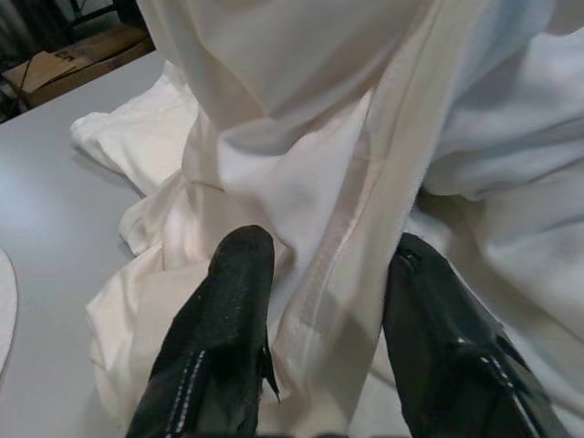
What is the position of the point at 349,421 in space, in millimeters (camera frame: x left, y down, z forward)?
(-15, 56, 105)

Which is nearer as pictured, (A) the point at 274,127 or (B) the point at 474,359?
(B) the point at 474,359

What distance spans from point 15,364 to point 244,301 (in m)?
0.215

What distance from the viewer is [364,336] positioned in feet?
0.309

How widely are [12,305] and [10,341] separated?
0.093ft

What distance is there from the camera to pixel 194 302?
70 millimetres

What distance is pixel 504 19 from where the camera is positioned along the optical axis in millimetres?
73

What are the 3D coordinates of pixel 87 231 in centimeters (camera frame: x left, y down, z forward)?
(15.9, 0.6, 28.0)

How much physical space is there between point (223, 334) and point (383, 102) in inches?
2.63

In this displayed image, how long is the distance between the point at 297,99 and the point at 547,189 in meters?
0.079

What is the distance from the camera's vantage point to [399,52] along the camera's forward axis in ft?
0.287

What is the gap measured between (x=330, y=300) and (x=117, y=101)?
0.434 meters

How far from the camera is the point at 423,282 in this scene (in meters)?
0.075

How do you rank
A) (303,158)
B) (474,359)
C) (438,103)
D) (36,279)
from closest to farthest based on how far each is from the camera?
(474,359)
(438,103)
(303,158)
(36,279)

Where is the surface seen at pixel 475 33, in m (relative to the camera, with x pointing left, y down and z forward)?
(-0.035, -0.038, 0.073)

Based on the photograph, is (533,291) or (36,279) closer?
(533,291)

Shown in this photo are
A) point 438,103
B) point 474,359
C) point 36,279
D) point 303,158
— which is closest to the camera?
point 474,359

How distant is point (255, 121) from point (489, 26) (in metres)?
0.069

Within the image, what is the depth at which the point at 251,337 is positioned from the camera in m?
0.064

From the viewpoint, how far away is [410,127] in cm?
8.8

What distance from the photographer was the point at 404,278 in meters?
0.080

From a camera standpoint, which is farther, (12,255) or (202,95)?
(12,255)

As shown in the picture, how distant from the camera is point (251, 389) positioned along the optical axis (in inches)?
2.63
